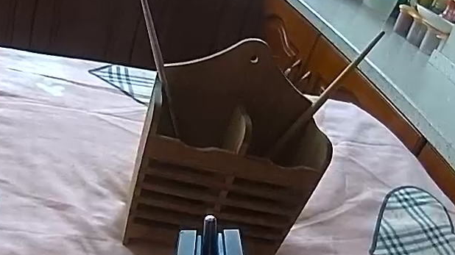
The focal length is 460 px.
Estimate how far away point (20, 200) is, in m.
0.394
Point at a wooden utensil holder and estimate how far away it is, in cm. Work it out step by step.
Pixel: (188, 177)
Edges: (142, 133), (328, 163)
Size in pixels = √((328 − 142)² + (163 − 133)²) = 188 px
Actual size ≈ 15.2 cm
Depth = focal length × actual size / size in pixels = 460 × 15.2 / 188 = 37.2 cm
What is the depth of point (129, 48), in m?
1.557
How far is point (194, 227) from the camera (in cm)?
39.1
